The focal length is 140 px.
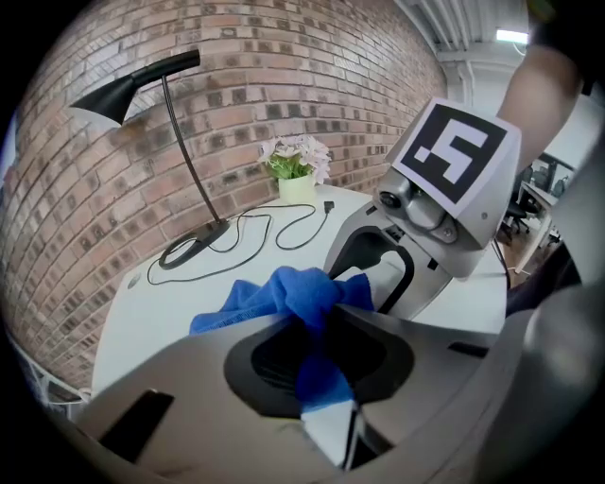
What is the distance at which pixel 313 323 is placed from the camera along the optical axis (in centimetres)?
8.4

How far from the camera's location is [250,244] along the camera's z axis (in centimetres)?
27.8

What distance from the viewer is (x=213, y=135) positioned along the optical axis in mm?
294

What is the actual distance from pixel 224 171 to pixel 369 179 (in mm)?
722

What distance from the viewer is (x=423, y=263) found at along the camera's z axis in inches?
3.44

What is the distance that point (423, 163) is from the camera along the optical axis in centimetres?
7.0

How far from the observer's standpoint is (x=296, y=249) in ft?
0.817

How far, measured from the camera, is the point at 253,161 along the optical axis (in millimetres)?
394

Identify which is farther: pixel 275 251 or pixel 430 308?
pixel 275 251

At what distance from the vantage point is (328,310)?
0.091m

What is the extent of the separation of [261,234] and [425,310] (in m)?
0.315

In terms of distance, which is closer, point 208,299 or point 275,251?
point 208,299

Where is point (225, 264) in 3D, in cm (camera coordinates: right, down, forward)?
(-16.6, 5.3, 23.7)

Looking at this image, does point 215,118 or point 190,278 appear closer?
point 190,278

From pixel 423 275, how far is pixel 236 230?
1.236 feet

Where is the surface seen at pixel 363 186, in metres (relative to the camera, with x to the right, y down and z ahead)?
(0.276, -0.278, 0.761)

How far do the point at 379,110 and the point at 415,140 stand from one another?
87.5cm
